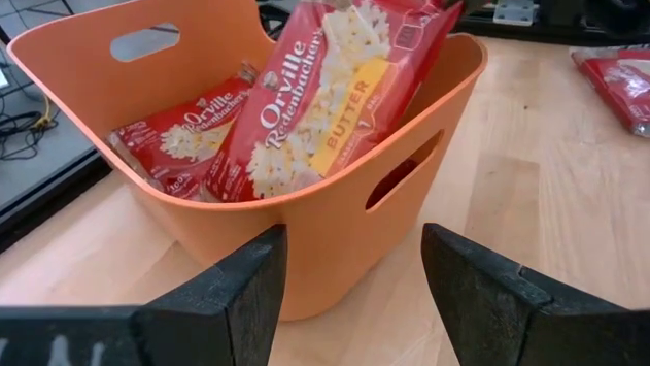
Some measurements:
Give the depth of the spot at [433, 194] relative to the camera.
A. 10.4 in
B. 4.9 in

A

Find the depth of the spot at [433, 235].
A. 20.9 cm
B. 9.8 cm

B

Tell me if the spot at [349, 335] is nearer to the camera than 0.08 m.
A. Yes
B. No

B

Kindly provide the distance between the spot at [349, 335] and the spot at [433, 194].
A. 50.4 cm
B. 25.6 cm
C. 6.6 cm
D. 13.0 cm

D

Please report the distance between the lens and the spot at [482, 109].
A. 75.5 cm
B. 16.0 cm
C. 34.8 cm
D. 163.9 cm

C

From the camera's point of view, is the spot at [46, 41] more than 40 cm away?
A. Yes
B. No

B

